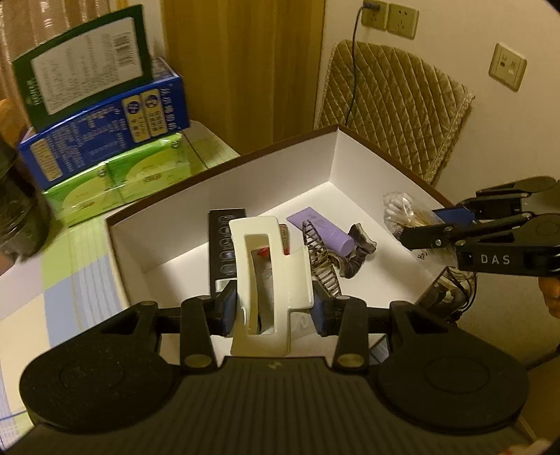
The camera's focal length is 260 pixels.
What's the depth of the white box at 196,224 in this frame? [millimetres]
Approximately 328 millimetres
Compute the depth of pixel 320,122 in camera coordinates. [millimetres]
Approximately 797 millimetres
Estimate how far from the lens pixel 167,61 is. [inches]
Approximately 18.2 inches
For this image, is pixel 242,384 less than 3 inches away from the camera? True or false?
True
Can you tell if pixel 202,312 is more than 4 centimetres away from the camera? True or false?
True
